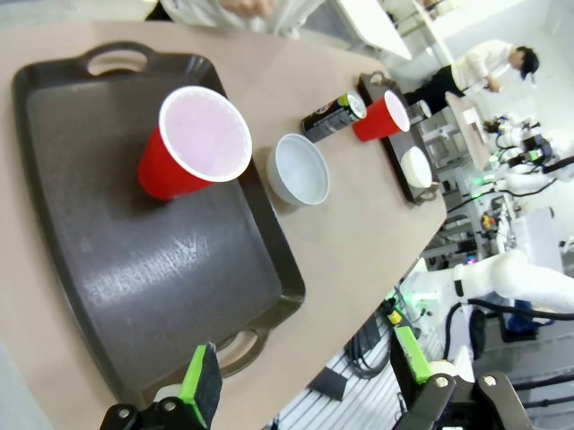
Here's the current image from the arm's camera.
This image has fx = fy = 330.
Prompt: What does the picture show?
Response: A robot gripper's view of a table with dark trays, red cups, pale bowls and a can, in a room with people and robot arms.

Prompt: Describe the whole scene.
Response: A beige table holds a large dark tray with a red cup on it, with a pale bowl, a dark can and another red cup nearby, and a smaller dark tray with a white bowl further off. Black and green gripper fingers show at the bottom edge. Behind the table is a bright room with white robot arms, cables and a person in a white top and black cap, and part of another person is at the top edge.

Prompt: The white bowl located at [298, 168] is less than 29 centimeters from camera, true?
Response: No

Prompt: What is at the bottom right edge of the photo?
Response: A black and green gripper finger.

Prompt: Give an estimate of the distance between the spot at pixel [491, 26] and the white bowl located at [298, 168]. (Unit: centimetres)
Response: 379.4 centimeters

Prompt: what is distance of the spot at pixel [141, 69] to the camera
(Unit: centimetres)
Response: 37.1 centimeters

